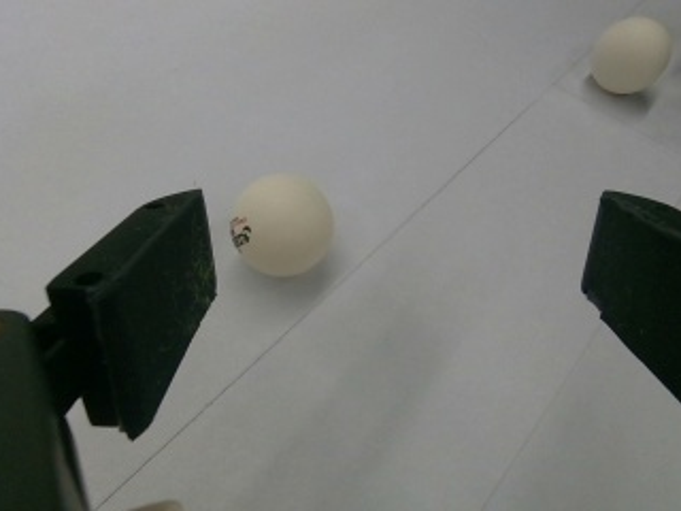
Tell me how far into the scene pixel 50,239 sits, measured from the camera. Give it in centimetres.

20.1

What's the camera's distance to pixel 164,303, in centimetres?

8.3

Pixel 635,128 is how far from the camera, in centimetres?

24.8

